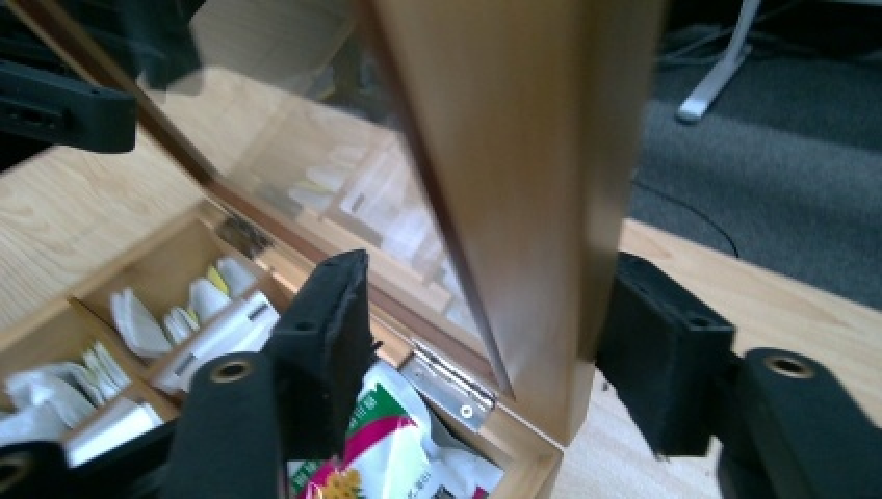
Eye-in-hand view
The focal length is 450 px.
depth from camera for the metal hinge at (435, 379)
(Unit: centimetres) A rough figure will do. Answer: 17 cm
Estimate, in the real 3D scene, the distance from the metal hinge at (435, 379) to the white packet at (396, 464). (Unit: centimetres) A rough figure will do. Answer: 3 cm
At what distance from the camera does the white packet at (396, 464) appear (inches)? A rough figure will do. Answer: 7 in
